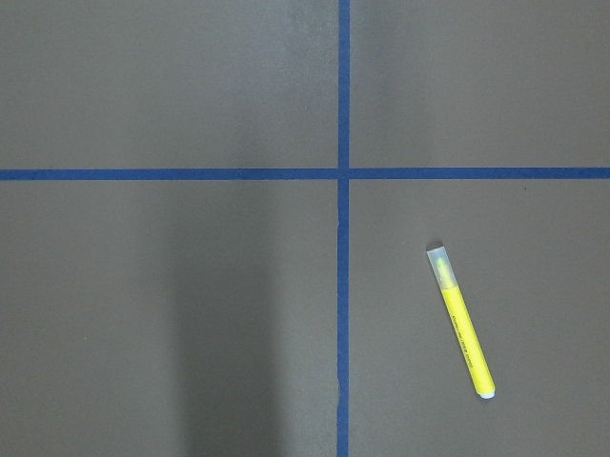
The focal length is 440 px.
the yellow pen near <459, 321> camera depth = 15 inches
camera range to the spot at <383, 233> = 15 inches
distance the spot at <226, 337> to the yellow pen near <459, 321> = 8 inches
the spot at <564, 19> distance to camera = 15 inches
